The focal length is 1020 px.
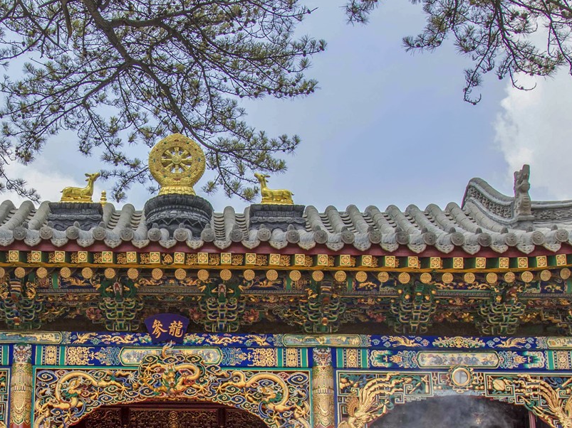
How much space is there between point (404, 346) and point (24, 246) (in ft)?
10.5

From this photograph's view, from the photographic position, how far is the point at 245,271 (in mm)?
7699

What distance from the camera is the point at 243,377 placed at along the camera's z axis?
8.19 meters

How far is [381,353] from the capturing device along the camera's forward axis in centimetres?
838

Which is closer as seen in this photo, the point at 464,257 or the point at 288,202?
the point at 464,257

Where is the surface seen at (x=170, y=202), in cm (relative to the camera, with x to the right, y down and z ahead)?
(-102, -10, 898)

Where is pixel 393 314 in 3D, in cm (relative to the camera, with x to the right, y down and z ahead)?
(86, 82, 840)

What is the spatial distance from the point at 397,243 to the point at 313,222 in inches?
76.7

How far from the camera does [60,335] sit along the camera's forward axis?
26.6 ft

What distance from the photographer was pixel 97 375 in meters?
8.04

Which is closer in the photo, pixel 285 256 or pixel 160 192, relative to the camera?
pixel 285 256

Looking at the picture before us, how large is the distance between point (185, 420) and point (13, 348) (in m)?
2.76

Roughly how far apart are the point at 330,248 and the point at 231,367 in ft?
4.78

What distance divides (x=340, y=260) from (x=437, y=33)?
6.84 ft

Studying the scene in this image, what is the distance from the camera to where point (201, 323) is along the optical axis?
8.31 m

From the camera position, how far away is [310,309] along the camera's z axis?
8.23 metres

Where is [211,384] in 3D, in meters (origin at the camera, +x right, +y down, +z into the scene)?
(-0.60, 1.38, 8.17)

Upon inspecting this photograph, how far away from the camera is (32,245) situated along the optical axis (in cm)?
726

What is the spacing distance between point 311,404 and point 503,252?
191 centimetres

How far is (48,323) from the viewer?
814 centimetres

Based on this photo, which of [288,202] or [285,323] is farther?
[288,202]
